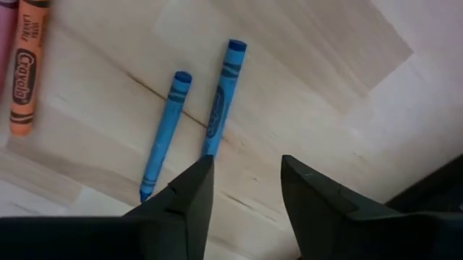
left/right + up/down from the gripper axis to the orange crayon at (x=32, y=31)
Shift 0.094m left and 0.059m up.
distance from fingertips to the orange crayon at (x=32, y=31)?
About 0.111m from the orange crayon at (x=32, y=31).
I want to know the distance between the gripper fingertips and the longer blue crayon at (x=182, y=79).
It measures 0.053m.
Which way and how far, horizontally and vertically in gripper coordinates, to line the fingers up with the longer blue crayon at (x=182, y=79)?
Move 0.033m left and 0.038m up.
